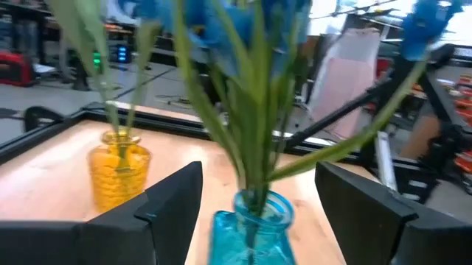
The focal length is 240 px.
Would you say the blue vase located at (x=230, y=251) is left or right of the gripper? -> left
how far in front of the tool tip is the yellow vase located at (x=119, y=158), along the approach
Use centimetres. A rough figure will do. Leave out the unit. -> 17
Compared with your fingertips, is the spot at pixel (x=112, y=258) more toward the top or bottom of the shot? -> bottom
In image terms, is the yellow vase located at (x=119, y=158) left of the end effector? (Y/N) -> Y
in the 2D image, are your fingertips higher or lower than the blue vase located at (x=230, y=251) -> higher
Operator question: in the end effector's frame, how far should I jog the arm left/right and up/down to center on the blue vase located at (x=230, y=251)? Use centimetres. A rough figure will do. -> left: 2, then down: 9
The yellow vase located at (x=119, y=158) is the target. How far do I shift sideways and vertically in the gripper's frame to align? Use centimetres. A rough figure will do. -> left: 16, then down: 7
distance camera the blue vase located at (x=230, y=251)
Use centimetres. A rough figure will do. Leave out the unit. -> 18
